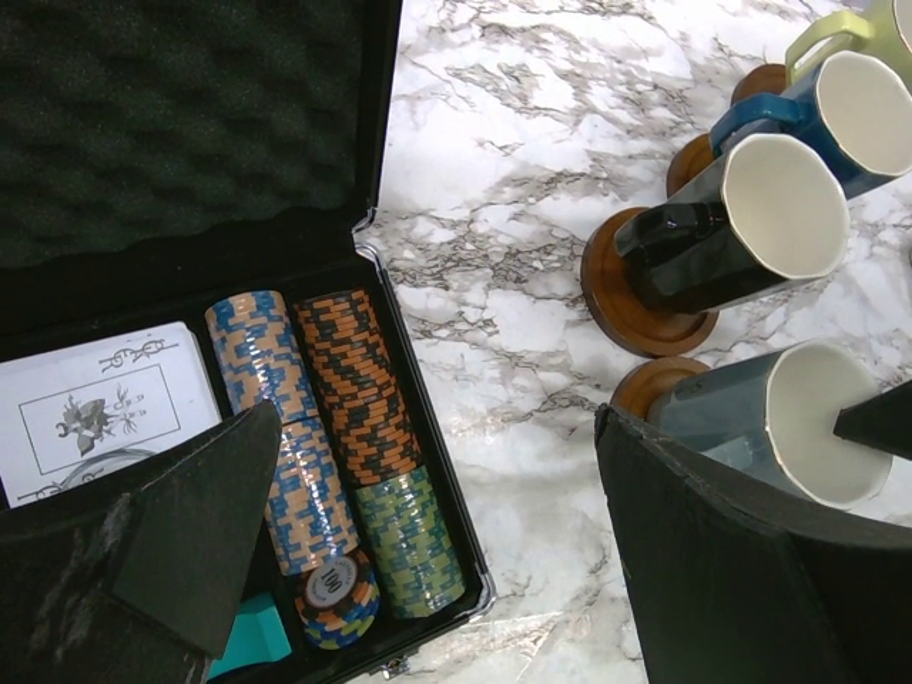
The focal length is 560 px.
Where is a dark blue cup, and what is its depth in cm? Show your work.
Location: (847, 110)
Endpoints: (794, 86), (848, 197)
Span in pixels = √((848 - 794)² + (197 - 86)²) = 123 px
Real span ≈ 7.5 cm
Depth = focal length × real span / span in pixels = 560 × 7.5 / 123 = 34.1 cm
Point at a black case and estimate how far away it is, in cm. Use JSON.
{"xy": [191, 160], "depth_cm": 23.7}
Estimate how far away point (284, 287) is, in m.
0.288
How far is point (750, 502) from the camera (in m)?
0.082
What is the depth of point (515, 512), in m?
0.337
